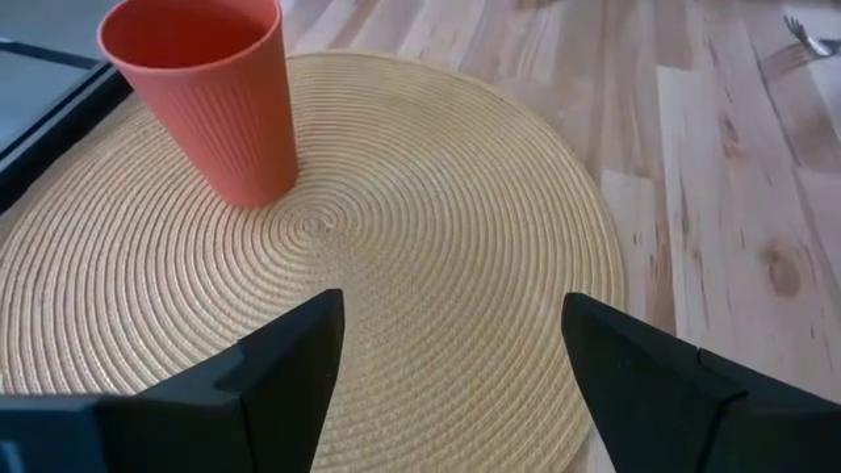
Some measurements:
Cam-frame gripper up/down to face the orange plastic cup seen at 193,50 = Up
the orange plastic cup seen at 193,50 along-axis offset from the gripper tips = 15.8 cm
